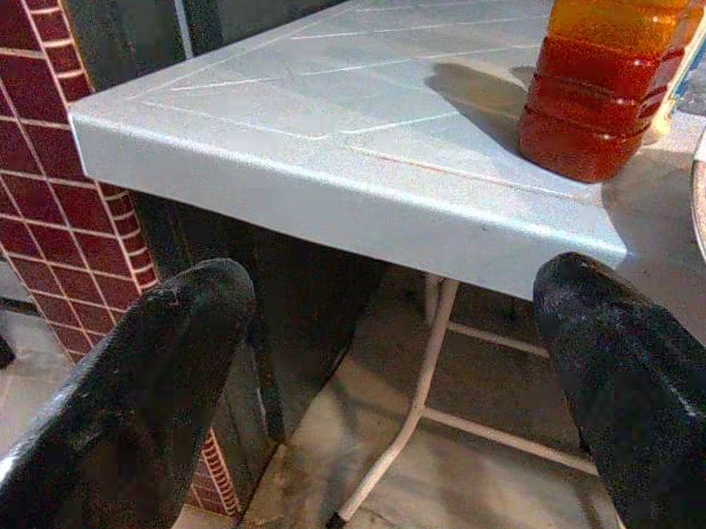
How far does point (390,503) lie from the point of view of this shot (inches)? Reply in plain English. I'd say 31.1 inches.
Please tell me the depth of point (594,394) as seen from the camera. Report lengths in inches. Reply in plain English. About 3.0 inches.
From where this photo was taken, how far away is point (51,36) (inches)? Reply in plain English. About 11.6 inches.
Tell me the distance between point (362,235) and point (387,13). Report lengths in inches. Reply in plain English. My estimate is 16.7 inches.
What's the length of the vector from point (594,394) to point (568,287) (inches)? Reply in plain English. ~0.8 inches
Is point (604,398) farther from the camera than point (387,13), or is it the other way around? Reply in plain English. That's point (387,13).
